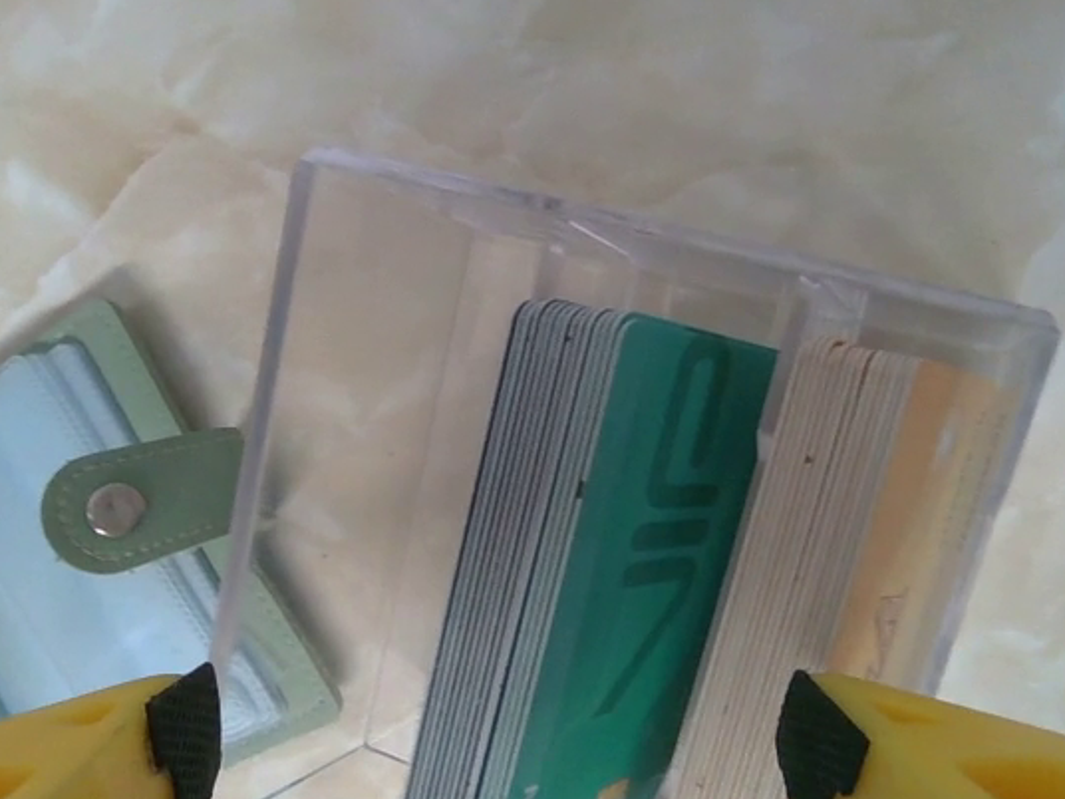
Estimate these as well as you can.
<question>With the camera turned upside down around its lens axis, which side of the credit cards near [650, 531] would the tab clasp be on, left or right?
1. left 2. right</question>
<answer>2</answer>
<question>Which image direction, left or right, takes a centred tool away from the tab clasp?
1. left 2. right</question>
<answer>2</answer>
